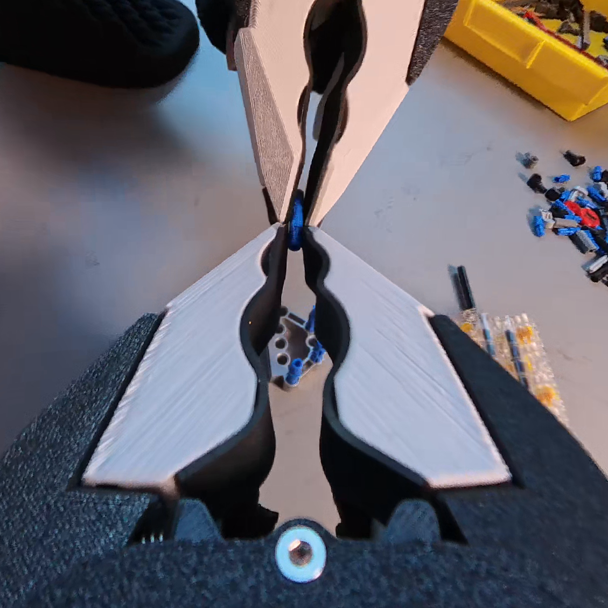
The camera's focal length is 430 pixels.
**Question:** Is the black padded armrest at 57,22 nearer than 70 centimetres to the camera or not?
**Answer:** yes

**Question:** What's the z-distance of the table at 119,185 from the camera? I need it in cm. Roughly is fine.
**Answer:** approximately 25 centimetres

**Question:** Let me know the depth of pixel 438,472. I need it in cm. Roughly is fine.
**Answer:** approximately 7 centimetres

